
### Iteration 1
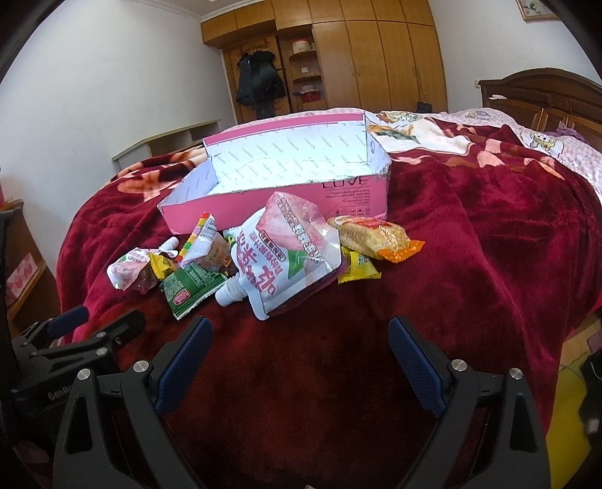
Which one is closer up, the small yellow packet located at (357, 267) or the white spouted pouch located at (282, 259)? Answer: The white spouted pouch.
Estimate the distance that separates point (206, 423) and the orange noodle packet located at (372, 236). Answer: 16.5 cm.

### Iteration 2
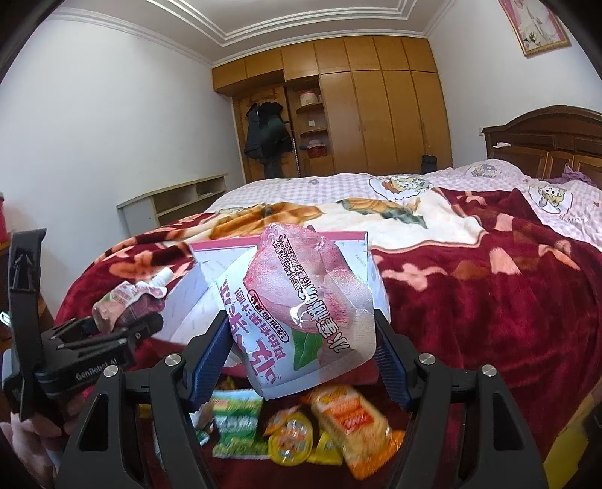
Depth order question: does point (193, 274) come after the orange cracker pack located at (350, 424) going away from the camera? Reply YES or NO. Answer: YES.
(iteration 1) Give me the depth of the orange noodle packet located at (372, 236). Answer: 16.1 cm.

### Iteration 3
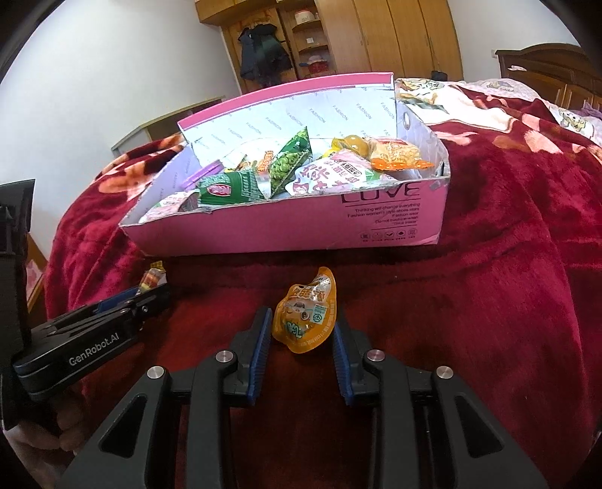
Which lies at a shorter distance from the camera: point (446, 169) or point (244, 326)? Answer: Point (446, 169).
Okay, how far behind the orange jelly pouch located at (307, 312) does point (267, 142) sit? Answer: 16.0 cm.
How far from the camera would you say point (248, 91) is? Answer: 283.3 cm.
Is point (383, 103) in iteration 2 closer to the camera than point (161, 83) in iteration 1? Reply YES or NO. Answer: NO.
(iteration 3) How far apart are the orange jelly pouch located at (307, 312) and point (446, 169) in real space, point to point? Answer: 10.8 cm.
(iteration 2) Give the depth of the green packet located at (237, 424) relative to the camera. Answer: 15.5 cm.
